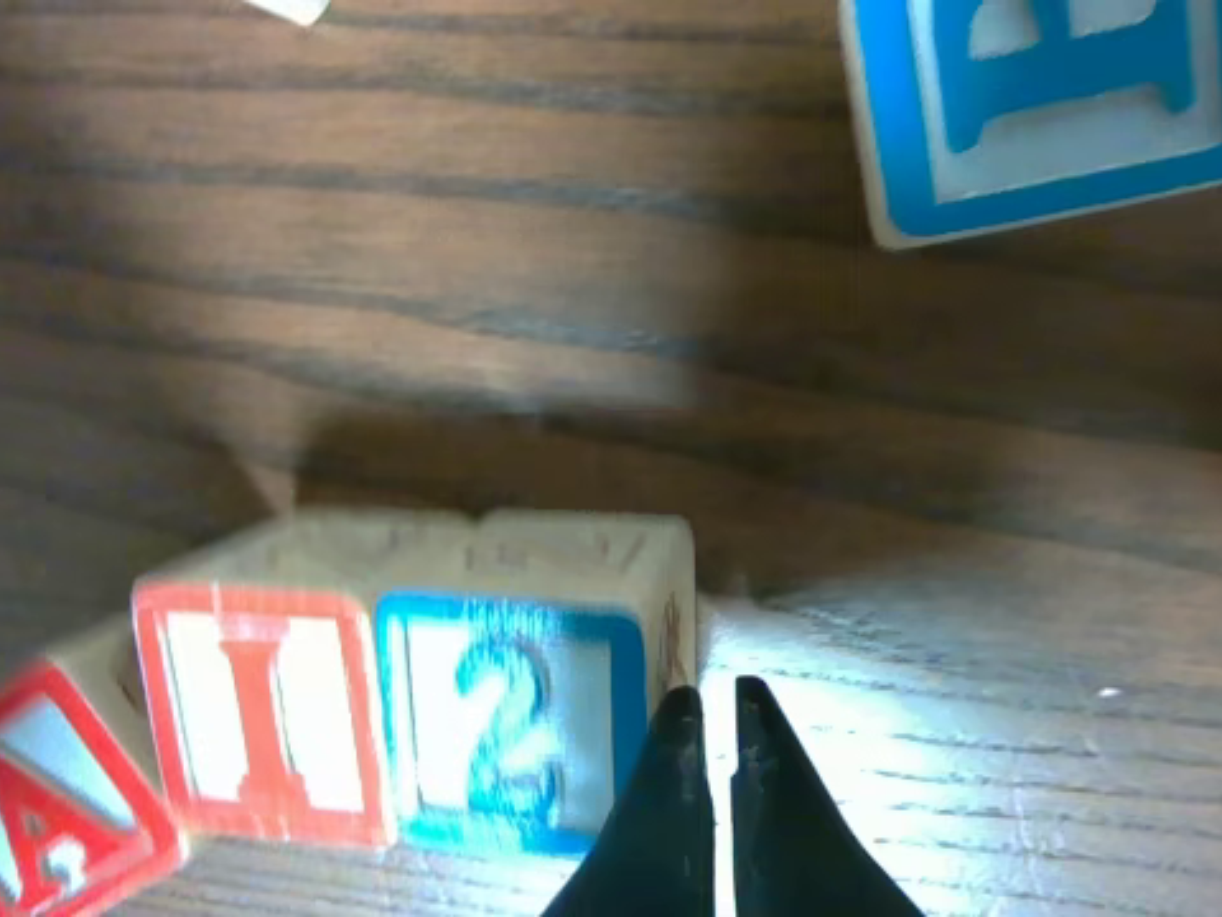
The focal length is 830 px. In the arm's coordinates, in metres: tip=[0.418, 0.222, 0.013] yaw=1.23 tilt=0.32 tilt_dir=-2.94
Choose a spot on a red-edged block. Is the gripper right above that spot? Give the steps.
Red-edged block: at (258, 653)
Where the gripper would land: (714, 682)
Gap right in the image ≈ -0.045 m
Gap up in the image ≈ 0.014 m
Image right, in the arm's axes = (cos(yaw), sin(yaw)) = (cos(1.23), sin(1.23)) = (0.334, 0.942)
Image up, in the arm's axes = (-sin(yaw), cos(yaw)) = (-0.942, 0.334)
Move = gap right × image right + gap up × image up = -0.045 × (0.334, 0.942) + 0.014 × (-0.942, 0.334) = (-0.028, -0.038) m
New position = tip + move = (0.418, 0.222) + (-0.028, -0.038) = (0.390, 0.184) m
Distance to move = √((-0.028)² + (-0.038)²) = 0.047 m
Lined up (within 0.02 m)? 0.047 ≥ 0.02, so no
